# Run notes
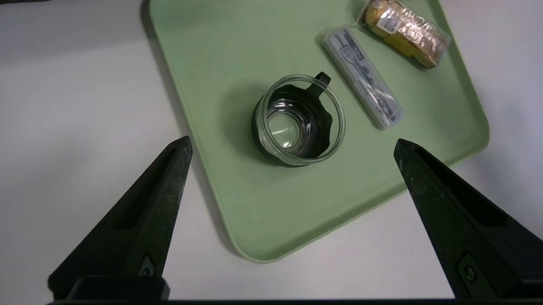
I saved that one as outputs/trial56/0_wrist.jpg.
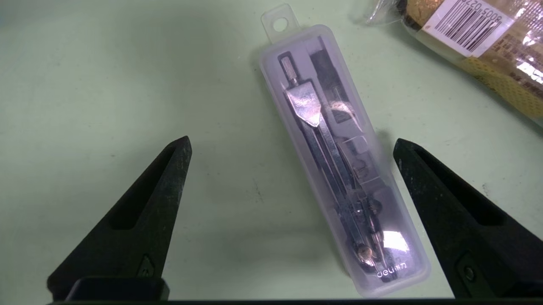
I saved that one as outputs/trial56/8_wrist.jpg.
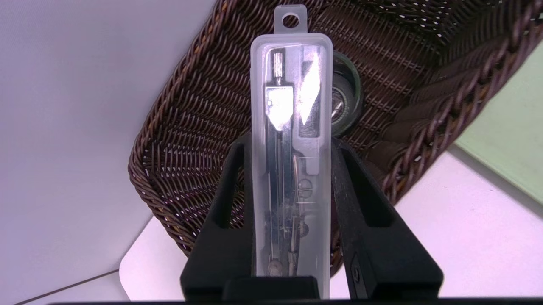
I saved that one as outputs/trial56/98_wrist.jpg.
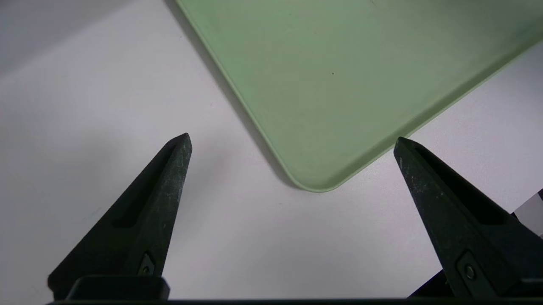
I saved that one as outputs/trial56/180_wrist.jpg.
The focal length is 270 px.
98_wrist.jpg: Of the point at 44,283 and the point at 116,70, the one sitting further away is the point at 44,283.
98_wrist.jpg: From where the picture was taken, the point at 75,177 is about 26.4 cm away.
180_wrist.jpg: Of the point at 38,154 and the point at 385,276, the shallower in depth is the point at 38,154.
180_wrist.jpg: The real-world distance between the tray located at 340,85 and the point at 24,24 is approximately 26.0 cm.
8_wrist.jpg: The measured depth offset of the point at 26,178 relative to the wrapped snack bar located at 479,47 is 4.3 cm.
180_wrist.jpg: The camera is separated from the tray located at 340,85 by 25.3 cm.
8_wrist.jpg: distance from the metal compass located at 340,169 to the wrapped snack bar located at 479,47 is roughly 7.4 cm
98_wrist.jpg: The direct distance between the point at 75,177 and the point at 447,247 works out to 35.0 cm.
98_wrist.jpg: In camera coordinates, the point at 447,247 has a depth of 23.6 cm.
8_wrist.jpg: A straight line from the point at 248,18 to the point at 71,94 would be 10.4 cm long.
